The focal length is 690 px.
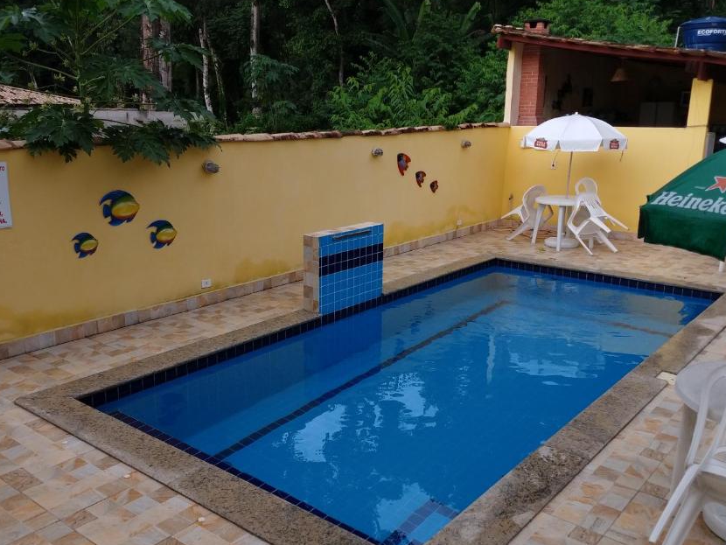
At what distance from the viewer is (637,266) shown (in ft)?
37.9

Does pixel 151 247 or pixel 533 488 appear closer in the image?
pixel 533 488

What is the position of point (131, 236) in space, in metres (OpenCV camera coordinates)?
(-2.76, -0.43, 8.19)

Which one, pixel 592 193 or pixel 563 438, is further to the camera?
pixel 592 193

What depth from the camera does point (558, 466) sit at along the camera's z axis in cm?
501

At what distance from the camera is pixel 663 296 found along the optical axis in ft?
34.3

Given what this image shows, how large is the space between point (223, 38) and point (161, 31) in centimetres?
1013

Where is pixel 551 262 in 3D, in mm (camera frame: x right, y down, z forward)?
(3210, -163, 11799)

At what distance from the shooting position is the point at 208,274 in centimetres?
921

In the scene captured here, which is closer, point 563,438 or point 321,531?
point 321,531

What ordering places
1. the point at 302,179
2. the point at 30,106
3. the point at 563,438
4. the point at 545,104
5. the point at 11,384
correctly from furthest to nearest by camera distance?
the point at 545,104 > the point at 302,179 > the point at 30,106 > the point at 11,384 > the point at 563,438

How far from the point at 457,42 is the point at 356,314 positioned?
1549cm

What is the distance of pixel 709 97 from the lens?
1255cm

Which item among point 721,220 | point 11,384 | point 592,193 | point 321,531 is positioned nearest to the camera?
point 721,220

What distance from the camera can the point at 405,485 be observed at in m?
5.38

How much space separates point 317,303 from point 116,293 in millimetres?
2426

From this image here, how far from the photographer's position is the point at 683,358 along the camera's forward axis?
7.35 metres

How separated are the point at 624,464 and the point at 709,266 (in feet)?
25.2

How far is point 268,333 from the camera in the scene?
8.06 meters

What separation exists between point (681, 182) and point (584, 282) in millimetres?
7493

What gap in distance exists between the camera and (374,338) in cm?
869

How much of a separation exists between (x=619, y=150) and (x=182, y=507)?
11646mm

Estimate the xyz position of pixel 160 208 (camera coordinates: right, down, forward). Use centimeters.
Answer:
(-248, -78, 844)
